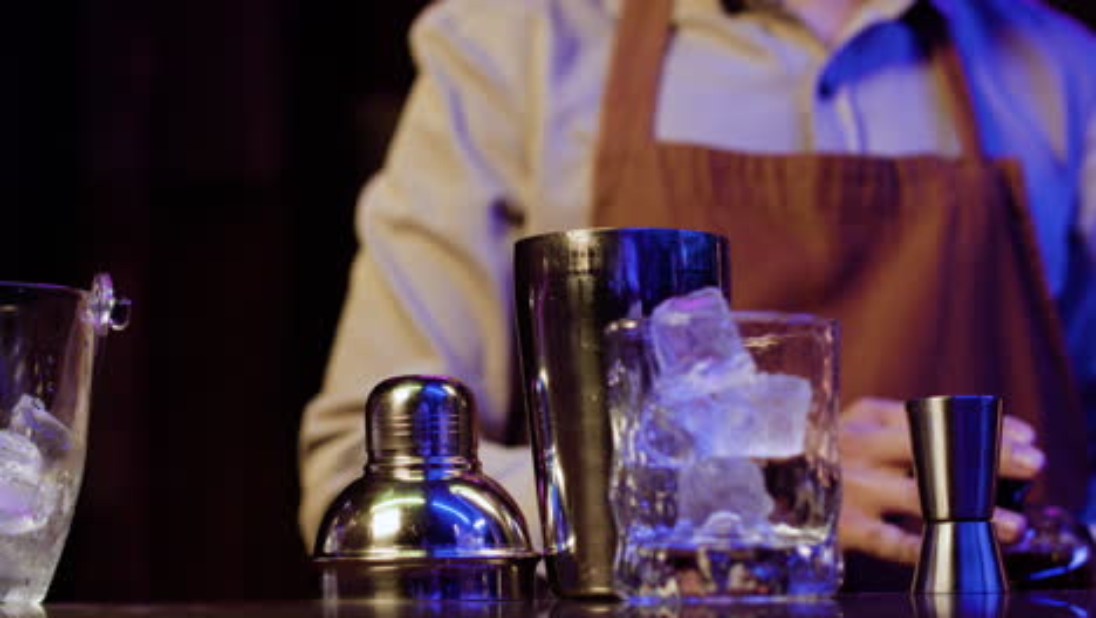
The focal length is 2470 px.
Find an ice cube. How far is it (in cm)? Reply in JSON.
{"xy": [696, 335], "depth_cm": 93.7}
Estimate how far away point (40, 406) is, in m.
1.044
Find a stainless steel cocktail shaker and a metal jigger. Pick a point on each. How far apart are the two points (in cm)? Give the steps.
Stainless steel cocktail shaker: pixel (577, 373), depth: about 101.8 cm
Metal jigger: pixel (956, 492), depth: about 103.5 cm
Offset in the image plane: about 16.7 cm
Depth offset = 103.5 - 101.8 = 1.7 cm
Total distance = sqrt(offset in the image plane^2 + depth offset^2) = sqrt(16.7^2 + 1.7^2) = 16.8 cm
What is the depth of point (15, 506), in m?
1.022
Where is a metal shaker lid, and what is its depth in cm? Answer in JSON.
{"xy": [425, 506], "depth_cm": 102.8}
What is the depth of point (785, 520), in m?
0.940
